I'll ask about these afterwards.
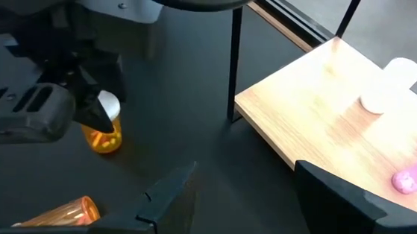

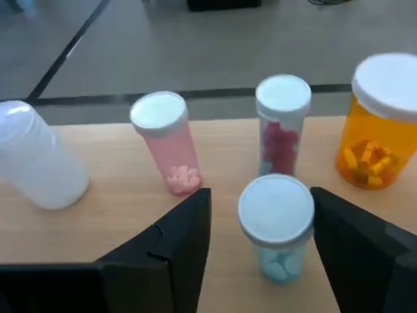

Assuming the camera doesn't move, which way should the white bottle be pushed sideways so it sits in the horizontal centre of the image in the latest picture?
right
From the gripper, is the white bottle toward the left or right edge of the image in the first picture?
right
